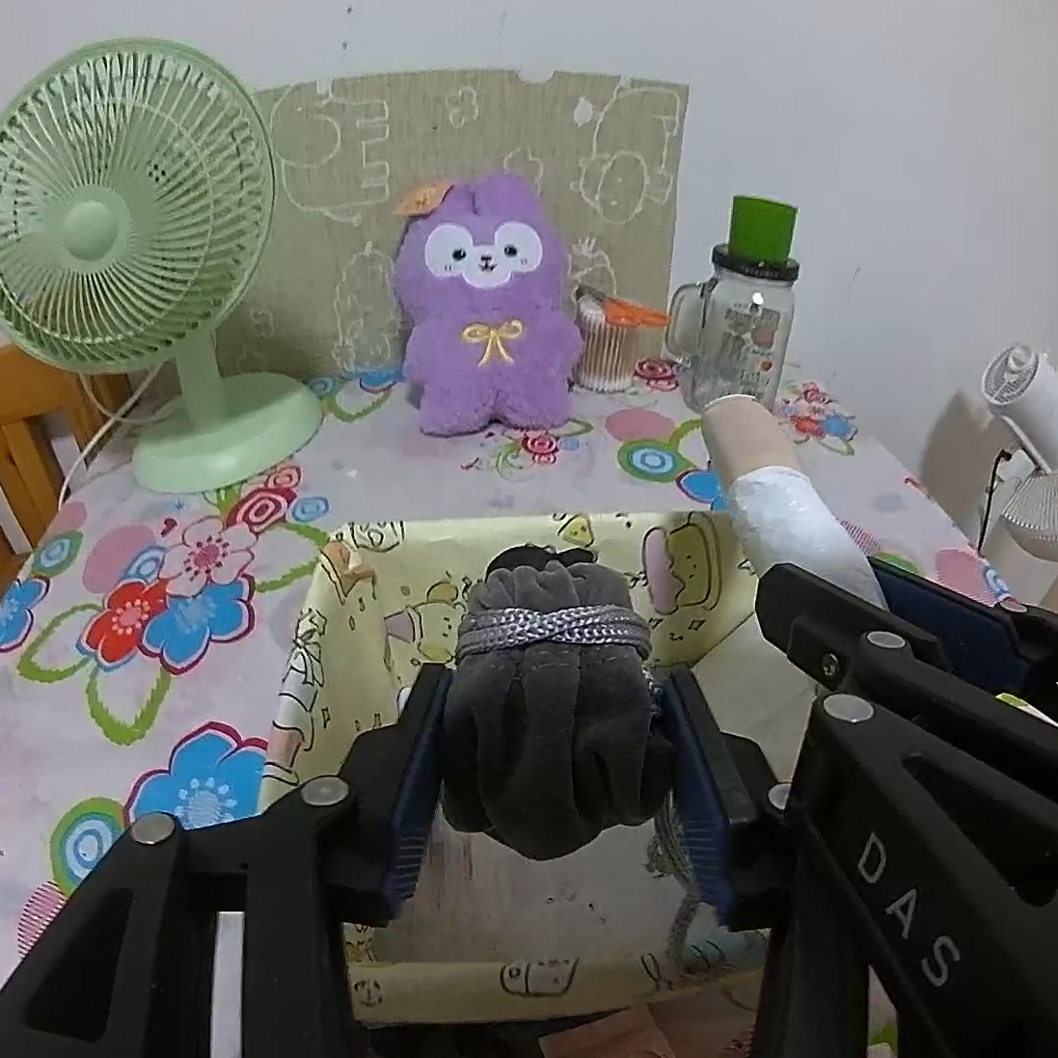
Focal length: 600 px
Q1. Does the left half of the photo contain less or more of the roll @ x=770, y=491 than the right half?
1: less
2: more
A1. 1

Q2. If the photo were rotated 180 degrees, would the roll @ x=770, y=491 be to the right or left of the grey velvet drawstring pouch @ x=548, y=722?
1: right
2: left
A2. 2

Q3. Would the roll @ x=770, y=491 need a longer hook than the grey velvet drawstring pouch @ x=548, y=722 to pull it in to the camera?
1: no
2: yes
A3. 2

Q4. If this were one lens of a stereo pair, which would show the larger disparity between left and right images: the grey velvet drawstring pouch @ x=548, y=722 or the roll @ x=770, y=491?
1: the roll
2: the grey velvet drawstring pouch
A4. 2

